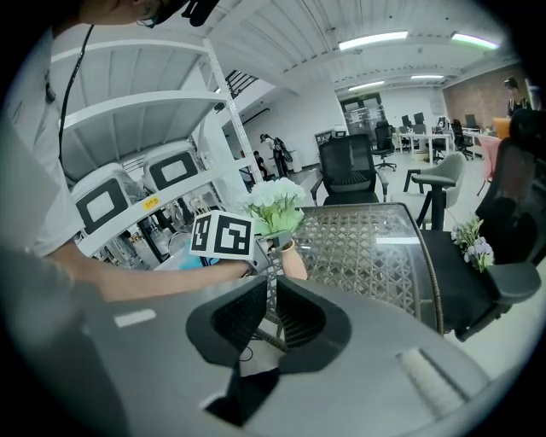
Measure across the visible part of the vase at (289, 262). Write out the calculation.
Real size: about 5.1 cm
Edge pixels: (282, 265), (301, 258)
Size in pixels = sqrt((301 - 282)^2 + (265 - 258)^2) = 20 px
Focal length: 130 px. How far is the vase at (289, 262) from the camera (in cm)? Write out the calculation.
Depth = focal length * real size / size in pixels = 130 * 5.1 / 20 = 33.1 cm
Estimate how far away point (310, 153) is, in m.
3.842
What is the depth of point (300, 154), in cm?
397.2
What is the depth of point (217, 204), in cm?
116.2
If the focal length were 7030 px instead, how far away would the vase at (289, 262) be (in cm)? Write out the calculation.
Depth = focal length * real size / size in pixels = 7030 * 5.1 / 20 = 1792.7 cm
